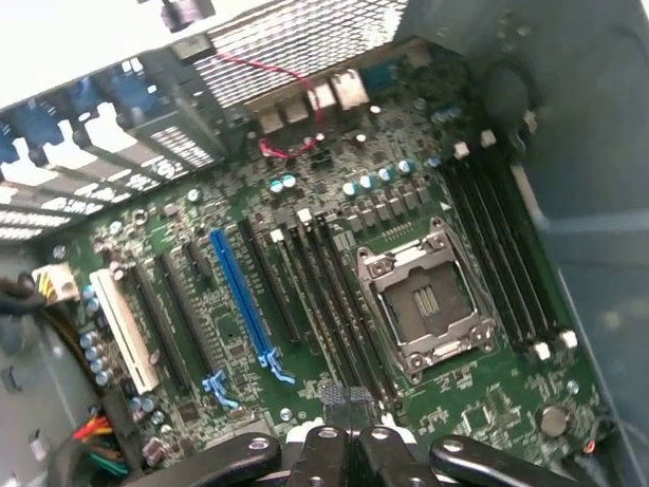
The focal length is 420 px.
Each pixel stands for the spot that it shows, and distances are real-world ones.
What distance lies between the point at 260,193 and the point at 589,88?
20.1 cm

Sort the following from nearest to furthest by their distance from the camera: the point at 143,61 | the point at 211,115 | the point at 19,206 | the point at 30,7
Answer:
the point at 30,7, the point at 143,61, the point at 19,206, the point at 211,115

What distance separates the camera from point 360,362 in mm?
289

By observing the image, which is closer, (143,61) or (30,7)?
(30,7)

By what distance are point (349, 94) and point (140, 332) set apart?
21.5 cm

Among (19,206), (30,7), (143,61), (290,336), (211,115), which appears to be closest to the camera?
(30,7)

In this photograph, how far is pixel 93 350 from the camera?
0.917ft

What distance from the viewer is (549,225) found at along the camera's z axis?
0.933 feet

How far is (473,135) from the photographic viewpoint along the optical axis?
297 mm

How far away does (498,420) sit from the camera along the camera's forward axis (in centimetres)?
29.6

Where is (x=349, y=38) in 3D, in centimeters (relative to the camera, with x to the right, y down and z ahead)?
(1.4, -11.4, 23.1)

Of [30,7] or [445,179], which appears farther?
[445,179]

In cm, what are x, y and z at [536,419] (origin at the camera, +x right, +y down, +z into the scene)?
(15.3, 12.7, 29.6)

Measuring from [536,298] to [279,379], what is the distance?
0.627ft

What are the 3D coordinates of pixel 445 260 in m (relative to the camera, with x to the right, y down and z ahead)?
(0.083, 0.012, 0.287)

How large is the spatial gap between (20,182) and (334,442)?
0.610 feet

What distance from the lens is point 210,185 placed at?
29.2 centimetres

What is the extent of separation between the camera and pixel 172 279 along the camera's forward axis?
0.922ft

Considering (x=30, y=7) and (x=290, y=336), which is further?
(x=290, y=336)

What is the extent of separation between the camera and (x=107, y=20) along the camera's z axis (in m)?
0.139

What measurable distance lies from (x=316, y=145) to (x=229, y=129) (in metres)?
0.060

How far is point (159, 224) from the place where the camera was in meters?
0.291

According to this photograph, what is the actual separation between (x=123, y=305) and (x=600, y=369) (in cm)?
33.6
